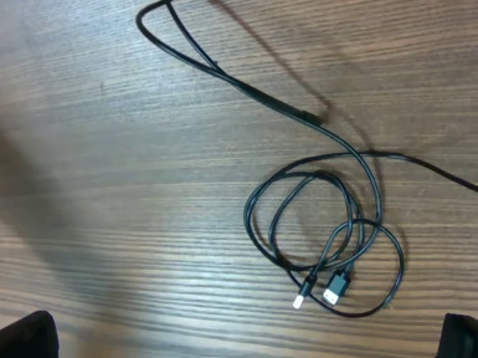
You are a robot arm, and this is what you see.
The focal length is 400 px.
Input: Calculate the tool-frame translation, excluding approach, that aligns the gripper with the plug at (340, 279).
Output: 67mm right, 131mm down.
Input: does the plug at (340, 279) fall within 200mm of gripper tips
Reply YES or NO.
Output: NO.
